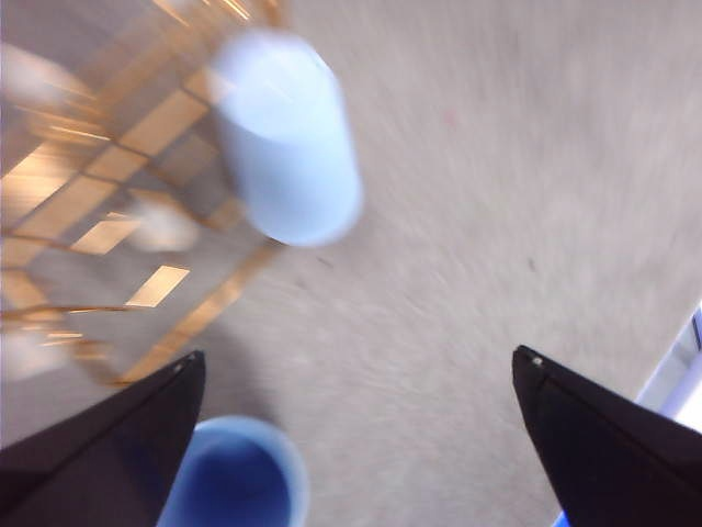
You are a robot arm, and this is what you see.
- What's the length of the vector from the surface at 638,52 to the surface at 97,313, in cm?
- The distance of the surface at 638,52 from the surface at 97,313 is about 49.1 centimeters.
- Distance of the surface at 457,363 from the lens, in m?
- The surface at 457,363 lies at roughly 0.382 meters from the camera.
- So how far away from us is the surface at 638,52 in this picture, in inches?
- The surface at 638,52 has a depth from the camera of 17.1 inches.
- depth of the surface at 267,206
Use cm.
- The surface at 267,206 sits 30.5 centimeters from the camera.
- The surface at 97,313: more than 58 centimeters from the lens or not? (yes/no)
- no
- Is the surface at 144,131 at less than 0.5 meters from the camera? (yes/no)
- yes
